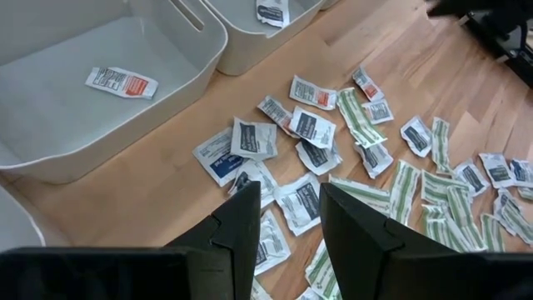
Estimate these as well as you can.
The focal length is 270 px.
If this photo were rotated a quarter turn clockwise, which part would the green-and-white bandage strip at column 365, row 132 end up in, top or bottom?
Bottom.
If a robot sorting these two by position mixed up its rule and ordered them right-to-left instead of left-to-right, which comes first, the green-and-white bandage strip or the packet at column 113, row 80?
The green-and-white bandage strip.
Which direction, right or left, in the image should the packet at column 113, row 80 be carried to place it onto the white sachet at column 310, row 125?
Right.
